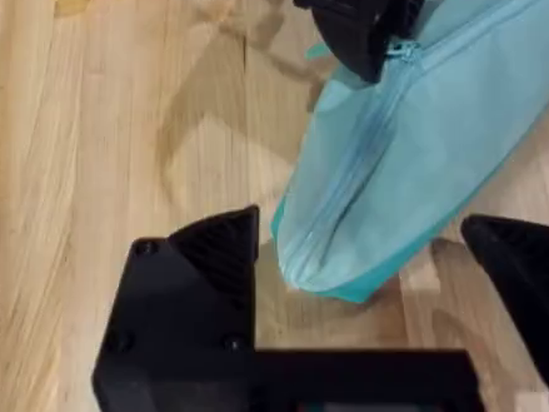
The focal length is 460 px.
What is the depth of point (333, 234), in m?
0.230
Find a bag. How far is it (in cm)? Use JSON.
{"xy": [412, 137], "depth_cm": 22.4}
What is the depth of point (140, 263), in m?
0.171
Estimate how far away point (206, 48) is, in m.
0.356
